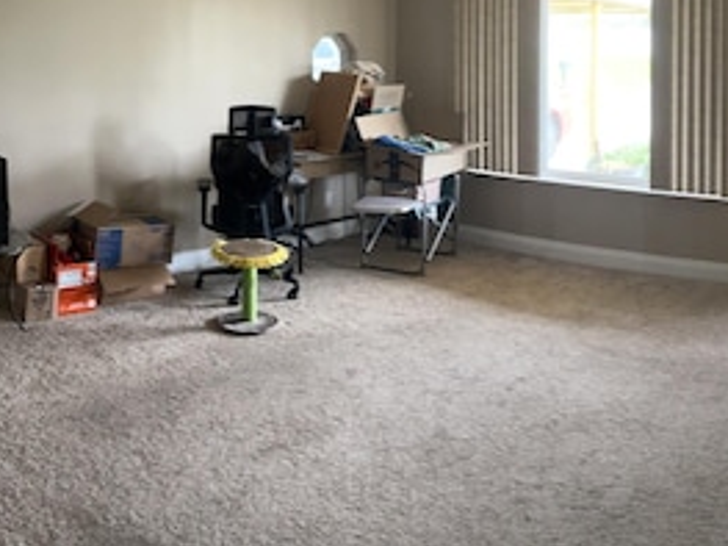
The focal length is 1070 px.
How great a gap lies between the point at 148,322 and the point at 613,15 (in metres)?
3.49

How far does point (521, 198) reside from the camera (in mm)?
7161

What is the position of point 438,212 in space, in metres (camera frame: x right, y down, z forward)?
(0.51, -0.42, 7.23)

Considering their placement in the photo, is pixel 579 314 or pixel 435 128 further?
pixel 435 128

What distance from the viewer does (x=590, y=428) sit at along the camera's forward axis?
4.06 meters

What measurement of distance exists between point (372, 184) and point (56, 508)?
3.89 m

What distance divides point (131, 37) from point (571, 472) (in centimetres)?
387

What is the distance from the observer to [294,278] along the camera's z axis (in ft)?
20.4

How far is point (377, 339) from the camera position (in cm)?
524

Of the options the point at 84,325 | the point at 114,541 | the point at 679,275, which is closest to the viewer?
the point at 114,541

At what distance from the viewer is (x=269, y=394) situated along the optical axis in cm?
446

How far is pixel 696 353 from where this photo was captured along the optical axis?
4.97 m

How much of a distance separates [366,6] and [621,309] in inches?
118

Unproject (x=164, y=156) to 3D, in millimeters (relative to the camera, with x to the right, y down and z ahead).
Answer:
(-1215, -714, 6508)

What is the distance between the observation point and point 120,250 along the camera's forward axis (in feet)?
19.4

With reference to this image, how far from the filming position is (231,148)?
229 inches

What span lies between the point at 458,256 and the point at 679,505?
3762 millimetres

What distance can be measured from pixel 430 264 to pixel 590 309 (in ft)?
4.40

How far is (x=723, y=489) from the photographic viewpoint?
139 inches

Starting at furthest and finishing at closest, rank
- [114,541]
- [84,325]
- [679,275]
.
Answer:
1. [679,275]
2. [84,325]
3. [114,541]

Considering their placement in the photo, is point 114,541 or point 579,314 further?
point 579,314

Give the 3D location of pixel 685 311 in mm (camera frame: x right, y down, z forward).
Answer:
(1714, 202, 5710)

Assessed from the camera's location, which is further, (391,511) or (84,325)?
(84,325)
